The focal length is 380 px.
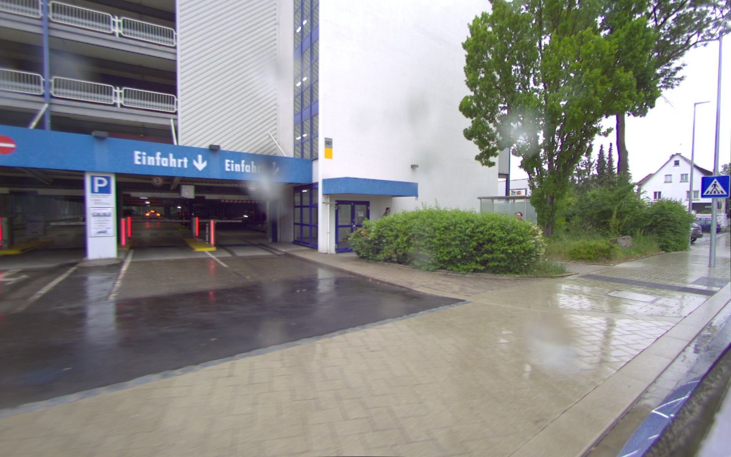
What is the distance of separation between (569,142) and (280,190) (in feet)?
44.6

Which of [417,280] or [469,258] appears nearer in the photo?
[417,280]

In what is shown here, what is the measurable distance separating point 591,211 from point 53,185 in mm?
26040

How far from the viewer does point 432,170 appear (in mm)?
19825

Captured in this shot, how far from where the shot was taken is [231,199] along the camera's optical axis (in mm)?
19595

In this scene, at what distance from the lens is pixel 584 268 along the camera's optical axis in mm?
11314

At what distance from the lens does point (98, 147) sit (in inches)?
437

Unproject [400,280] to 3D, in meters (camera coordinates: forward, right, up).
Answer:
(8.48, 0.90, -1.22)

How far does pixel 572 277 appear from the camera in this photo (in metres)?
9.37

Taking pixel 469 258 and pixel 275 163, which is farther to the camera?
pixel 275 163

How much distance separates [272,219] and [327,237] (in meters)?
6.25

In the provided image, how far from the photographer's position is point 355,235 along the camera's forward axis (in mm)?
12627

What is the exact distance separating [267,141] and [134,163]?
8.86 meters

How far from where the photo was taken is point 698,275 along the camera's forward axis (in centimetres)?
1040

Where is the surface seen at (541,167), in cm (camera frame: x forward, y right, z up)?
(1558, 746, 224)

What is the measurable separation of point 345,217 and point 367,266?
9.91 metres

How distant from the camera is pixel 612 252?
13.3 metres

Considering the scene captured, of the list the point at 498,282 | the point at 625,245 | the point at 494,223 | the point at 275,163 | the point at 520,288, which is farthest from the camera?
the point at 625,245

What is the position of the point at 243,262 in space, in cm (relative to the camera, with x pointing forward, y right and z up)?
(1245, -387, -120)

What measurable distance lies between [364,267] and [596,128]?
1104 cm

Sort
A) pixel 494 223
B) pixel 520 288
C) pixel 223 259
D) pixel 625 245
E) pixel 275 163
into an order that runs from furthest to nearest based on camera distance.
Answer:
pixel 625 245 > pixel 275 163 > pixel 223 259 > pixel 494 223 > pixel 520 288

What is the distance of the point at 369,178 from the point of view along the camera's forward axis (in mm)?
16825
